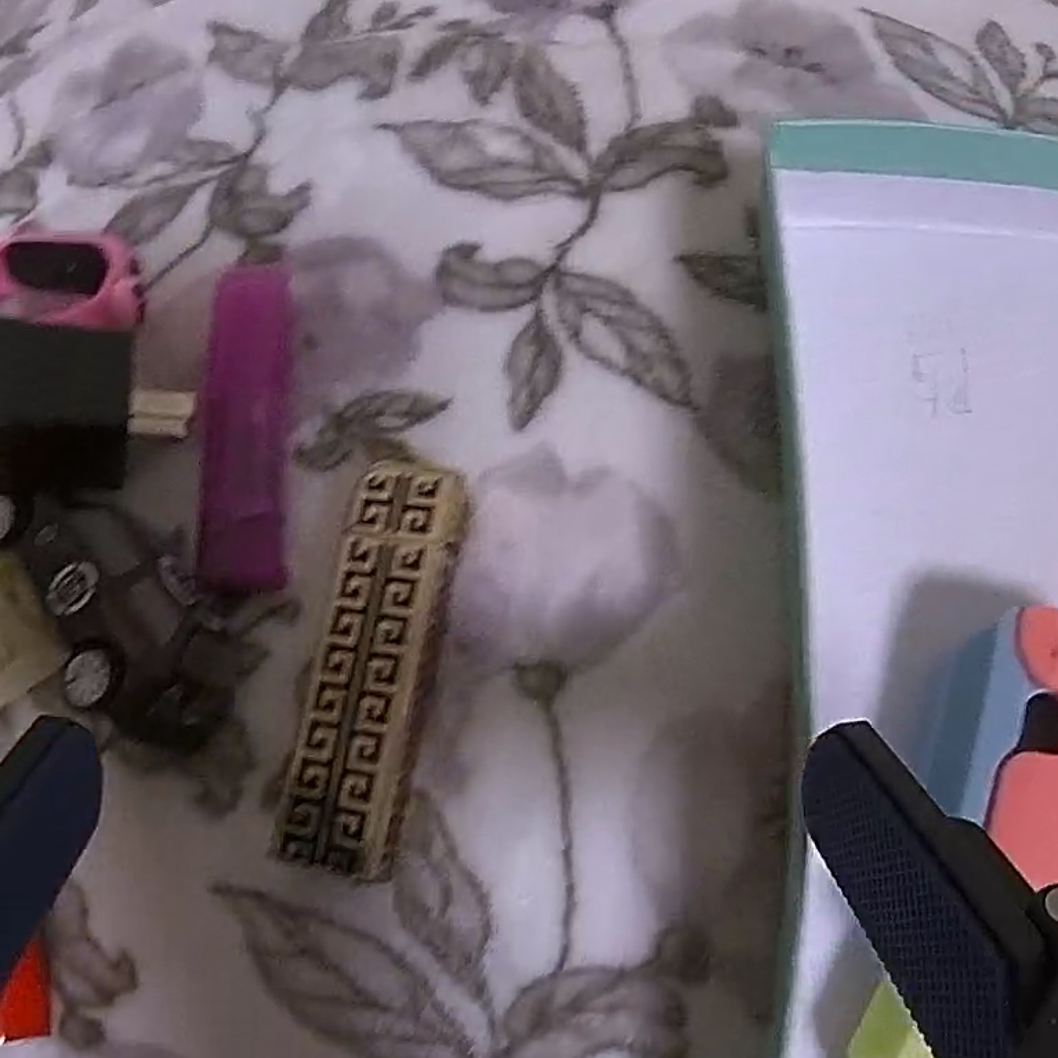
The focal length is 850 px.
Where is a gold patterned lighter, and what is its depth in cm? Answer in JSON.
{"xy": [341, 807], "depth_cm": 14.2}
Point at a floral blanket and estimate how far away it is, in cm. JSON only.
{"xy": [479, 72], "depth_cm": 22.3}
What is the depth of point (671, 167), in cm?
19.9
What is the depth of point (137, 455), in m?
0.199
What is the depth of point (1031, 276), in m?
0.163
